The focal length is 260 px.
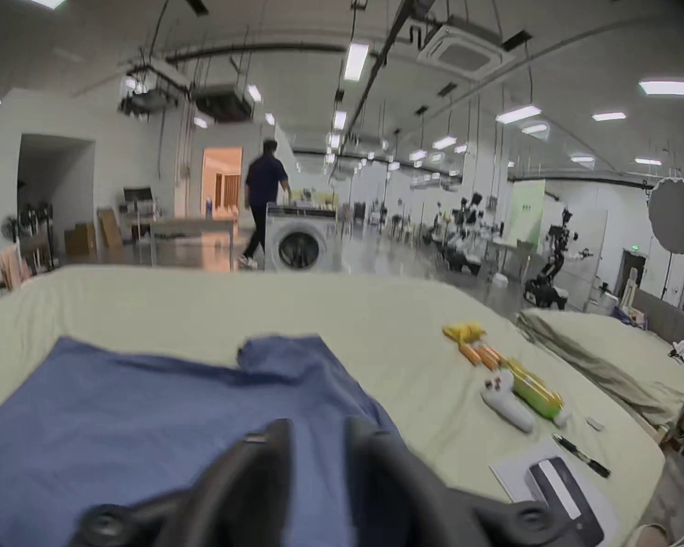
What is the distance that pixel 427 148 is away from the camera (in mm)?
8035

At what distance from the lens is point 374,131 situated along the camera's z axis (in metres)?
8.16

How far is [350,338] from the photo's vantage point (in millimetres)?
582

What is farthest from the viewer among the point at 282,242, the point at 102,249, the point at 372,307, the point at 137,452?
the point at 102,249

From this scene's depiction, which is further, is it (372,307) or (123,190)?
(123,190)

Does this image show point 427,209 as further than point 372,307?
Yes

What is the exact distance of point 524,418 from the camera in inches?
12.59

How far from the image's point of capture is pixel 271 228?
2.16 meters

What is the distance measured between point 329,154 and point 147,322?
8.87 meters

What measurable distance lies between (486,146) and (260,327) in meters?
7.80

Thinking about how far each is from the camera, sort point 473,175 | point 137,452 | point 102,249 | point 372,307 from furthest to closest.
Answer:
1. point 473,175
2. point 102,249
3. point 372,307
4. point 137,452

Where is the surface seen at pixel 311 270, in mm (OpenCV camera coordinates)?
(-268, -28, 2304)

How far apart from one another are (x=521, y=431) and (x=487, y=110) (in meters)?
8.27

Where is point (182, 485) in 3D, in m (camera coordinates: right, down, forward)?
(-0.178, 0.233, 0.189)

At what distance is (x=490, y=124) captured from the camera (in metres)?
5.91

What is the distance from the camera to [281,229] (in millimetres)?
2163

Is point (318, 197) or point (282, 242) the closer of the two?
point (282, 242)

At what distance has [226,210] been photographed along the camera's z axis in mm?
7106

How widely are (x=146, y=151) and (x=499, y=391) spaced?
25.500 feet

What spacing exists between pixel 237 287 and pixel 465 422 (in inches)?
30.32

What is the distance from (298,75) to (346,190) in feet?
13.42

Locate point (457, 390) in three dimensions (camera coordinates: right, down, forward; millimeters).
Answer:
(219, 210, 427)

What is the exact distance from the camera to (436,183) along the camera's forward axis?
8011 mm
